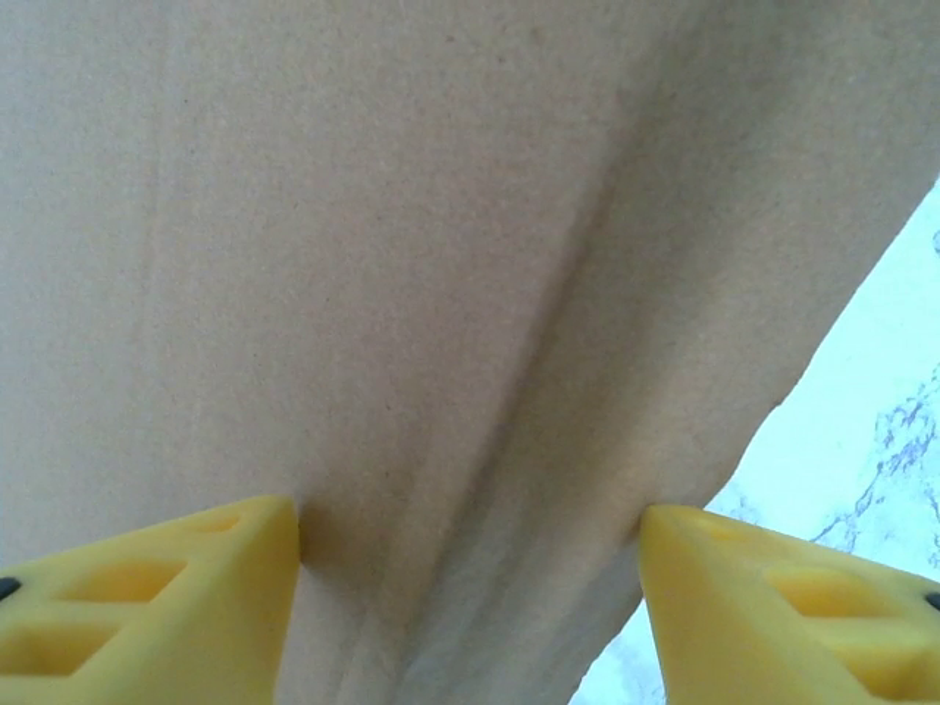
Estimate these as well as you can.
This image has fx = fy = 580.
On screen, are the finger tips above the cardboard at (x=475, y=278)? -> No.
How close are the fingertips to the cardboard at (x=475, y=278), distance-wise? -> Something like 45 millimeters.
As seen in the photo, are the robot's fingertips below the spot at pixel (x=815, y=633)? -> No.
